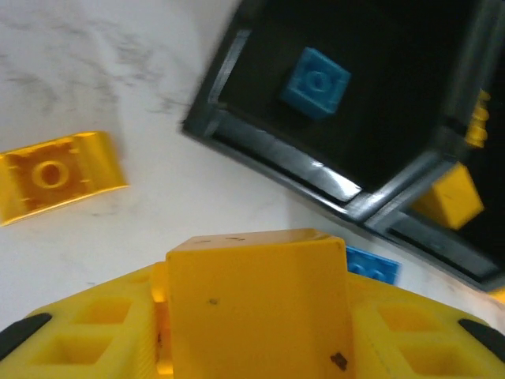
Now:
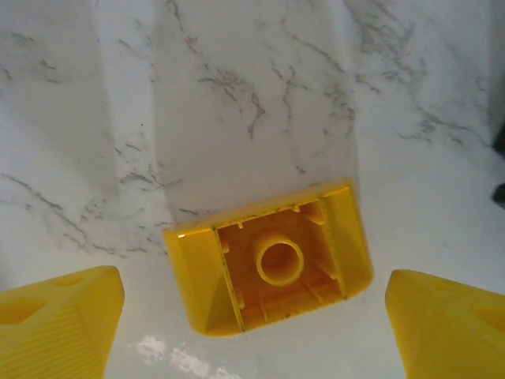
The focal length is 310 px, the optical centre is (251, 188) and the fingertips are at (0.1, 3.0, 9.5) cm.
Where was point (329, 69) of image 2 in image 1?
[97, 73]
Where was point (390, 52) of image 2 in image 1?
[138, 63]
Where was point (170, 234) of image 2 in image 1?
out of view
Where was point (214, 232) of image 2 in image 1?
[3, 157]
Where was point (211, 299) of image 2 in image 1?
[7, 198]
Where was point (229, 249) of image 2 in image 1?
[17, 167]
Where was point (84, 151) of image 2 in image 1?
out of view
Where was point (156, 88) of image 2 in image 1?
out of view
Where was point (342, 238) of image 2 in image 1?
[93, 161]
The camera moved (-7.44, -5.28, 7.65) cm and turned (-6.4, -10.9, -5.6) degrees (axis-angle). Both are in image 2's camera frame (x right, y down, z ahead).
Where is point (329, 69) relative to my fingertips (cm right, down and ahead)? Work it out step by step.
Match in image 1: (97, 73)
Lens distortion: small
Without the rotation = (97, 73) rotated by (6.4, 10.9, 5.6) degrees = (172, 30)
Shift in x = 172 - 329 = -157 px
Pixels from centre = 172 - 251 = -79 px
Depth = (focal length × move right - pixels from centre × move ahead) / shift = (310 × (-7.44) - (-79) × 7.65) / (-157) = (-2306.4 - (-604.35)) / (-157) = -1702.05 / (-157) = 10.8 cm
Right of the camera = (x - centre x) × depth / focal length = (329 - 251) × 10.8 / 310 = 2.7 cm
Down from the camera = (y - centre y) × depth / focal length = (69 - 188) × 10.8 / 310 = -4.1 cm
Offset = (right, down, depth) - fingertips = (2.7, -4.1, 10.8) - (0.1, 3.0, 9.5) = (2.6, -7.1, 1.3) cm
Between the fingers? no
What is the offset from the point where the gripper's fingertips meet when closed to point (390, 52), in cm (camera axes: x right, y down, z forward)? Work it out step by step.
Match in image 1: (138, 63)
Lens distortion: small
Without the rotation = (138, 63) rotated by (6.4, 10.9, 5.6) degrees = (211, 20)
Shift in x = 211 - 390 = -179 px
Pixels from centre = 211 - 251 = -40 px
Depth = (focal length × move right - pixels from centre × move ahead) / shift = (310 × (-7.44) - (-40) × 7.65) / (-179) = (-2306.4 - (-306)) / (-179) = -2000.4 / (-179) = 11.2 cm
Right of the camera = (x - centre x) × depth / focal length = (390 - 251) × 11.2 / 310 = 5.0 cm
Down from the camera = (y - centre y) × depth / focal length = (52 - 188) × 11.2 / 310 = -4.9 cm
Offset = (right, down, depth) - fingertips = (5.0, -4.9, 11.2) - (0.1, 3.0, 9.5) = (4.9, -7.9, 1.7) cm
Between the fingers? no
